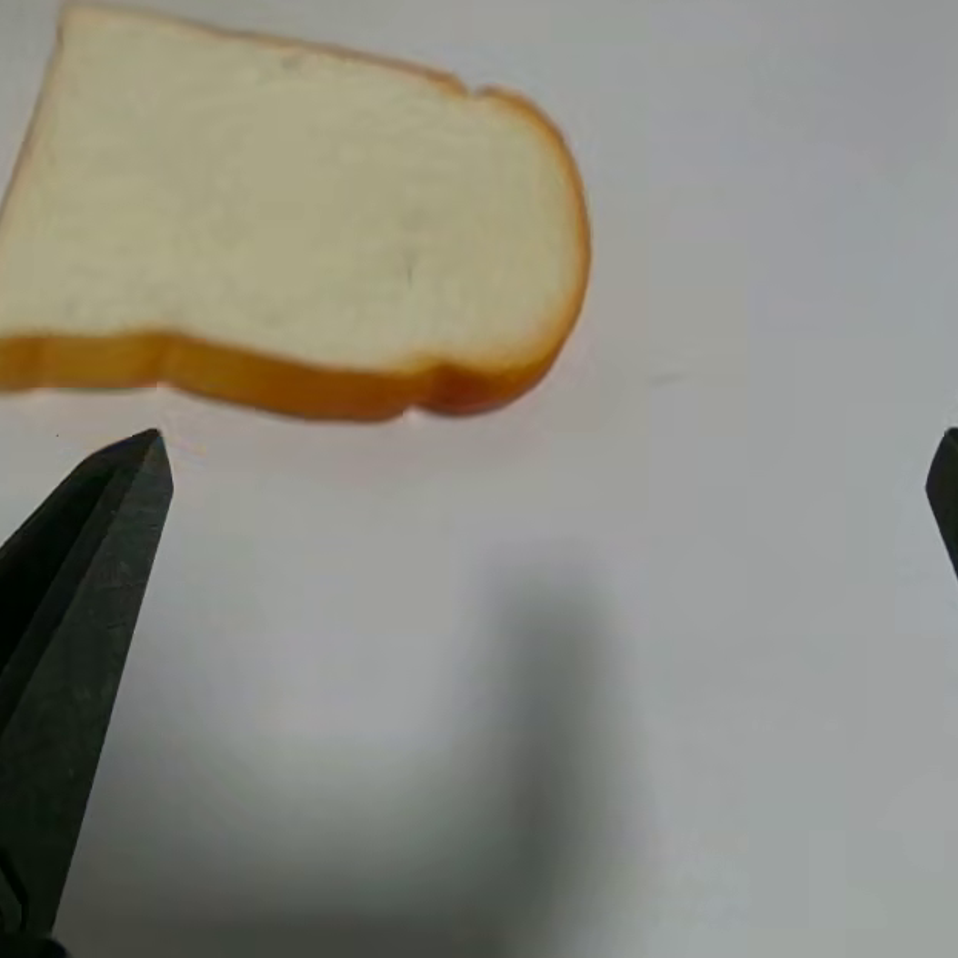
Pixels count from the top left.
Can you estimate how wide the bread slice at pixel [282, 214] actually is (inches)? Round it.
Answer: It's about 5 in across.
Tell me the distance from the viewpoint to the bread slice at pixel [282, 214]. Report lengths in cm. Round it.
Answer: About 24 cm from the camera.
